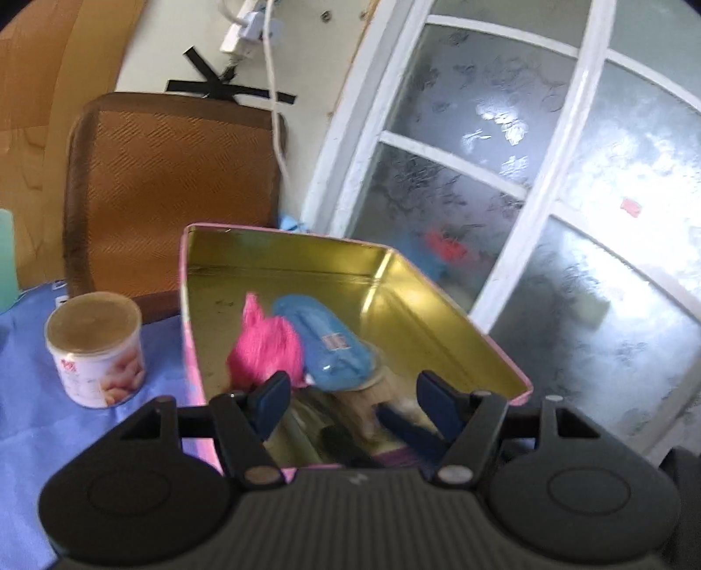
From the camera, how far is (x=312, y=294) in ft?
1.441

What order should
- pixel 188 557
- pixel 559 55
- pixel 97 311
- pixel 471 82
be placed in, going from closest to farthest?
1. pixel 188 557
2. pixel 97 311
3. pixel 559 55
4. pixel 471 82

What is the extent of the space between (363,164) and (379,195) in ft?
0.237

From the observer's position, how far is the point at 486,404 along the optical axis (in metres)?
0.095

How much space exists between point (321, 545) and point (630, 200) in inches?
19.82

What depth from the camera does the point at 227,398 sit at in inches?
3.91

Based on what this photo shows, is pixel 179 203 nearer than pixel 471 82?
Yes

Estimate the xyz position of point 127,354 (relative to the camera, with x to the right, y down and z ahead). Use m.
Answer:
(-0.169, 0.039, 0.193)

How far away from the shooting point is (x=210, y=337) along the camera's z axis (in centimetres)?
29.6

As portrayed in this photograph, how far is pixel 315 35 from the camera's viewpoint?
0.427 meters

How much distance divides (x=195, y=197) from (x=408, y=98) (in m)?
0.420

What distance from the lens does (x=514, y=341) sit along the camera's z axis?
46.9 centimetres

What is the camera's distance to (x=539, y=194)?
1.279ft

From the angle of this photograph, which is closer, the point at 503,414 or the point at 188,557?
the point at 188,557

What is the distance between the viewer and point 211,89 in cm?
36.3

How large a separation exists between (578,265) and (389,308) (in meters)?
0.291

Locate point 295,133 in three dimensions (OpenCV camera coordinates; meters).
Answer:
(-0.116, -0.307, 0.537)

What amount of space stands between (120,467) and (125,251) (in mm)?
427

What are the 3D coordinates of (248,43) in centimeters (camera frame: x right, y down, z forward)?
(-15.2, -35.8, 32.9)

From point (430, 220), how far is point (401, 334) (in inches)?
9.22

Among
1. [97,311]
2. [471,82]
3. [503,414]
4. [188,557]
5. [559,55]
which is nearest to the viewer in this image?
[188,557]

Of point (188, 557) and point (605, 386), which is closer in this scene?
point (188, 557)

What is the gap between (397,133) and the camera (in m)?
0.560
